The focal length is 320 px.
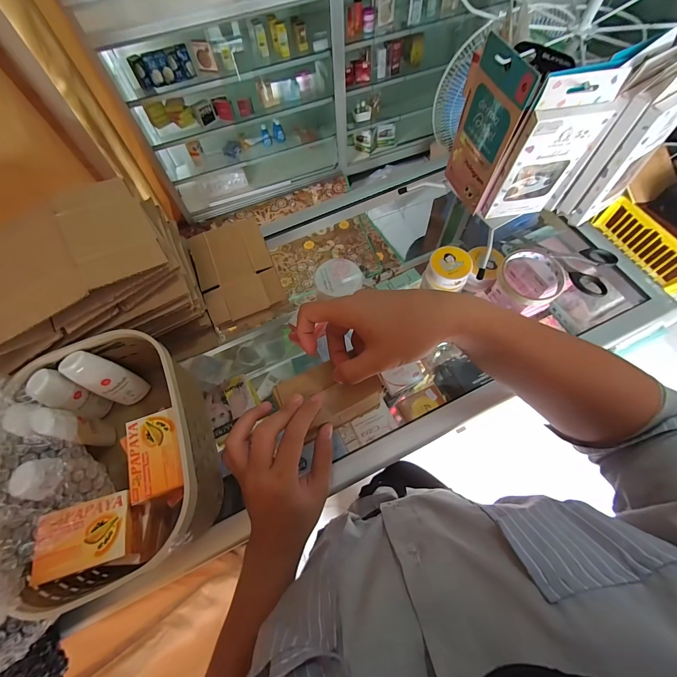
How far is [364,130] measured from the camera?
177.0 centimetres

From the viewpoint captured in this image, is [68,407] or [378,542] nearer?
[378,542]

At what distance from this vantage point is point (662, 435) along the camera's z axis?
10.12 inches

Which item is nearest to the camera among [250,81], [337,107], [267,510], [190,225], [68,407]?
[267,510]

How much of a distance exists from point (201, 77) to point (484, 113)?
4.950ft

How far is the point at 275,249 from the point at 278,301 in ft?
4.574

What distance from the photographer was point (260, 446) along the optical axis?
27.0 cm

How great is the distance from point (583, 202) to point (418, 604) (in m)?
0.408

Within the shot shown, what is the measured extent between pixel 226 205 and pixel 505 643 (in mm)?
1970

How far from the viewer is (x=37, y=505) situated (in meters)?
0.259

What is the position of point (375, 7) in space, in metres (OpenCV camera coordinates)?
(0.160, -1.438, 1.374)

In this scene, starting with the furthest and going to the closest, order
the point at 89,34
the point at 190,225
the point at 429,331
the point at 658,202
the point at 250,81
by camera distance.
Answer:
the point at 190,225, the point at 250,81, the point at 89,34, the point at 658,202, the point at 429,331

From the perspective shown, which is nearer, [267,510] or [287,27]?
[267,510]

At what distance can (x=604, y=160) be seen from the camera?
306mm

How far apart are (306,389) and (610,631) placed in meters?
0.251

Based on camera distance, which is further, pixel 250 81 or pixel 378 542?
pixel 250 81

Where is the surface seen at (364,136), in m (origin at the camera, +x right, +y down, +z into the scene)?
(0.146, -1.150, 1.799)

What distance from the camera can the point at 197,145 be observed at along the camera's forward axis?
60.29 inches

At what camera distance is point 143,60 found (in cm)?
120.9

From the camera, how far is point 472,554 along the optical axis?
0.218 m

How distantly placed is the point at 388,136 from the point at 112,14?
4.291 ft

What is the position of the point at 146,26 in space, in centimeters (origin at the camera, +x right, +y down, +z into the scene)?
(-73.1, -118.8, 120.3)

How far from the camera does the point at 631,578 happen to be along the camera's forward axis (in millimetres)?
182
